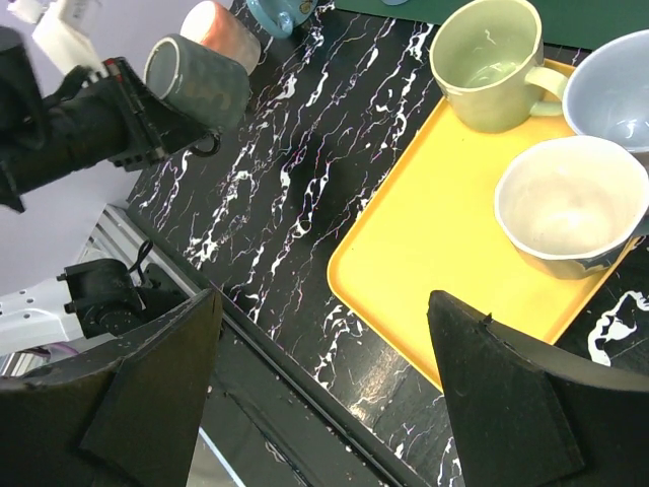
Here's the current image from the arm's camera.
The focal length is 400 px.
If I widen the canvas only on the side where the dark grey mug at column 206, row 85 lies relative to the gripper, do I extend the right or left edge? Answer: left
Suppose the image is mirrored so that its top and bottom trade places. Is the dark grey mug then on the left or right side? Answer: left
